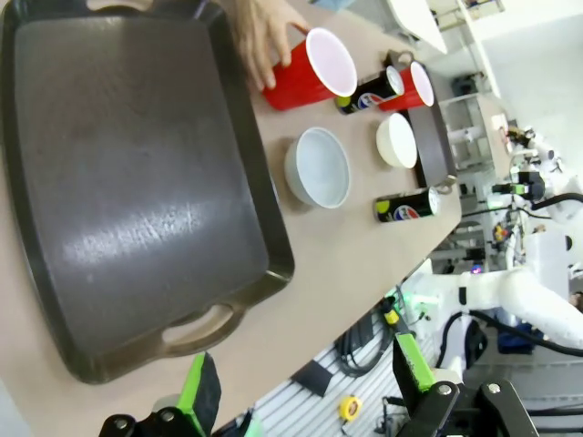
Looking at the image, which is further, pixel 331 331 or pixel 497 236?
pixel 497 236

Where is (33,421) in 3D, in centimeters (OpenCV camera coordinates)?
(-23.6, 18.4, 20.3)

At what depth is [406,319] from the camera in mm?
933

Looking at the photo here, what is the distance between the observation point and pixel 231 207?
0.388 metres

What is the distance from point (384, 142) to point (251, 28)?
0.368 meters

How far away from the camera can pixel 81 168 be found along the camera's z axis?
0.270 metres

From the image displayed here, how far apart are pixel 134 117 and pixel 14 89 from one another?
5.37 inches

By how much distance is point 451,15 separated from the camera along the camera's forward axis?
324.2 cm

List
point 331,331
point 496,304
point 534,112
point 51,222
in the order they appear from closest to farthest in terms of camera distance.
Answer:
1. point 51,222
2. point 331,331
3. point 496,304
4. point 534,112

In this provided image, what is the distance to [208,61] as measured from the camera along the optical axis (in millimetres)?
375

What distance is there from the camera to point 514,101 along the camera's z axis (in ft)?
12.602

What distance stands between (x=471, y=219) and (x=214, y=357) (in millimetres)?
2919

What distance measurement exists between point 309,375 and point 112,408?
1.484 ft

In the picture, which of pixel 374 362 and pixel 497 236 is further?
pixel 497 236

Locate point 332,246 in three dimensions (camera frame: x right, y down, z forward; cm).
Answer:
(7.4, 3.1, 50.1)

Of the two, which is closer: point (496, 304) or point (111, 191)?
point (111, 191)

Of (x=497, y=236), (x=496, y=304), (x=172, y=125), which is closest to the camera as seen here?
(x=172, y=125)

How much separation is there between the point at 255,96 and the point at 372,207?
0.293 m

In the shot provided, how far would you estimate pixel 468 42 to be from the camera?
336.2cm

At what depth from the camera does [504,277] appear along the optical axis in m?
0.759

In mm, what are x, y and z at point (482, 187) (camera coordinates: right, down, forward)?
(1700, -332, 2480)

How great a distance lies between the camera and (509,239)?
2.451 m

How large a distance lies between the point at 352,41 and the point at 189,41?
1.386 feet
